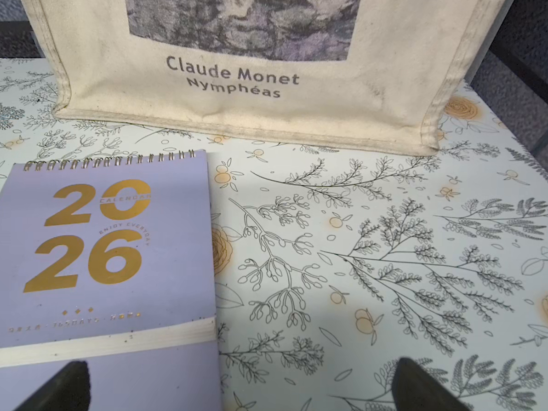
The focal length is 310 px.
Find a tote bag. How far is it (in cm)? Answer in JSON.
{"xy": [297, 32], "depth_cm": 22.0}
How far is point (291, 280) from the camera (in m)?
0.193
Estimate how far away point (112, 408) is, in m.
0.150
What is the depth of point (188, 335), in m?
0.169
